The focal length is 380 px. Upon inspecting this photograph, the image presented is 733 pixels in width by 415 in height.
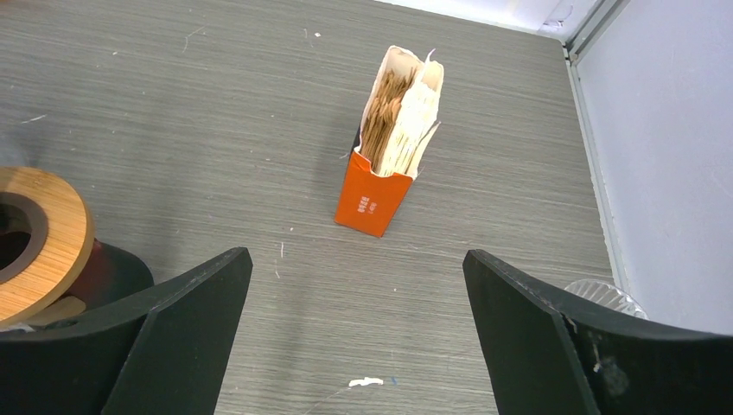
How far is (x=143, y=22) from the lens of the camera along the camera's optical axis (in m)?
0.494

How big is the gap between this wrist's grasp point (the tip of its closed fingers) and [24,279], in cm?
19.1

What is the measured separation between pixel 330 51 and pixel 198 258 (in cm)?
33.4

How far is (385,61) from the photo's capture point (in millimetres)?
349

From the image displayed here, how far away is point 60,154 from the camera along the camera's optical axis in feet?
1.289

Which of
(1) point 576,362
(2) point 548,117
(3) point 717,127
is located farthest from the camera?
(2) point 548,117

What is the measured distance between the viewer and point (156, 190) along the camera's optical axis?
1.286ft

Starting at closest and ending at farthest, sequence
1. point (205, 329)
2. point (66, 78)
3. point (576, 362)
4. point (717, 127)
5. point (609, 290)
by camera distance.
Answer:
1. point (576, 362)
2. point (205, 329)
3. point (609, 290)
4. point (717, 127)
5. point (66, 78)

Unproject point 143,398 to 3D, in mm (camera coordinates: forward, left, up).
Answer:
(79, 46, -40)

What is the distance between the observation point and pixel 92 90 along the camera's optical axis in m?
0.435

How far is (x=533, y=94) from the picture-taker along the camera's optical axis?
550 mm

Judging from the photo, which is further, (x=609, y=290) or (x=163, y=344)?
(x=609, y=290)

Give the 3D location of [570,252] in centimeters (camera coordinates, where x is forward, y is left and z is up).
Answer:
(43.8, -24.5, -4.7)

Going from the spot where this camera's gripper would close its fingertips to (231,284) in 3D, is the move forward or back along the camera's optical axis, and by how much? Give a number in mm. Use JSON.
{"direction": "back", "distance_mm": 18}

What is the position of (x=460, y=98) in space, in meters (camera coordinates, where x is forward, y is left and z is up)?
(0.521, -0.137, 0.158)

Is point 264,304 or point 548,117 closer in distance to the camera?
point 264,304

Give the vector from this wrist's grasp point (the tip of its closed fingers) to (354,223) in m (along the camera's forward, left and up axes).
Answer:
(0.242, 0.004, 0.006)

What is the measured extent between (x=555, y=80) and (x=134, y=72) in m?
0.590

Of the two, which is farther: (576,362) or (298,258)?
(298,258)

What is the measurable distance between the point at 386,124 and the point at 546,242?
0.812 feet

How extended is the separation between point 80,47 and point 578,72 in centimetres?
72.2

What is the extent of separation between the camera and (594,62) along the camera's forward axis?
60.3 cm

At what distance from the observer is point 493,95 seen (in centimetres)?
53.5

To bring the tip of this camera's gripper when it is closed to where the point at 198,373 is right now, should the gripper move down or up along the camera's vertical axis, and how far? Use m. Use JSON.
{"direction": "down", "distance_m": 0.027}

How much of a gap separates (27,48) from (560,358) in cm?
62.0

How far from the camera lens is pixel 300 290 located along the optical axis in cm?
36.9

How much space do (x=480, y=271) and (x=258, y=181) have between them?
1.074ft
